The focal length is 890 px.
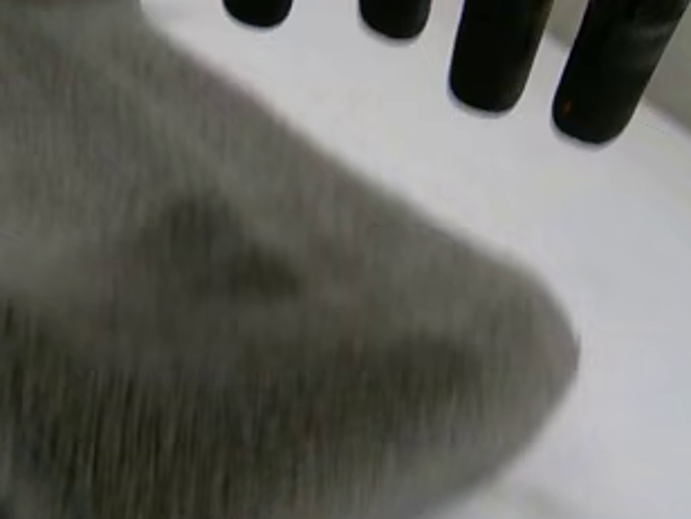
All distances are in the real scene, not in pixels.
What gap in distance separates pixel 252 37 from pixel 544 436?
0.244 metres

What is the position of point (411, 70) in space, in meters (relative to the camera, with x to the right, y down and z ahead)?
(0.034, -0.101, 0.497)

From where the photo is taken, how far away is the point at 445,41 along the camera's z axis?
573 millimetres

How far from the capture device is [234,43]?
41.1cm

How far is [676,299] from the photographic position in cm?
41.3

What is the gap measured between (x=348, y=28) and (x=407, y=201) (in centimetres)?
18.4

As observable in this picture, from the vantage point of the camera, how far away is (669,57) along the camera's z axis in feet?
2.287

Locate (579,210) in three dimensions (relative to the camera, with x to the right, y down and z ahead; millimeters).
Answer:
(111, -23, 445)

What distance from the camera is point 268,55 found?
0.419 meters

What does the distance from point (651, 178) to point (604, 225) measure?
0.124 metres

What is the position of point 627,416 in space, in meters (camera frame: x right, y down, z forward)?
(0.095, 0.054, 0.311)

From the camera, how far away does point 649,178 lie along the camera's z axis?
0.547 m

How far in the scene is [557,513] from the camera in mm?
251

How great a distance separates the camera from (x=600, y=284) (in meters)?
0.386

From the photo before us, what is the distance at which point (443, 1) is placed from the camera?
0.665 meters

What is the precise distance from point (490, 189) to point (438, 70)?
0.131m
